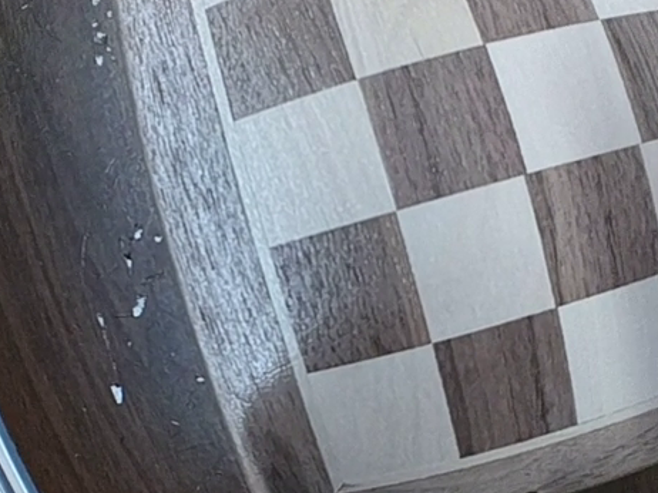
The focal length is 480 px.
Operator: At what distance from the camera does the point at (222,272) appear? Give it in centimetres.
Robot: 11.1 centimetres
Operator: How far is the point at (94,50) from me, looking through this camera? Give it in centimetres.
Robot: 13.9 centimetres
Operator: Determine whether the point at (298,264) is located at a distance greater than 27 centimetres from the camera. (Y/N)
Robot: N
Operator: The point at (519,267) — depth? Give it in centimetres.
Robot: 10.0 centimetres
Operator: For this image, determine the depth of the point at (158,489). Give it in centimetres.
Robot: 14.8 centimetres
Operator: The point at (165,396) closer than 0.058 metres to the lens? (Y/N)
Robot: N
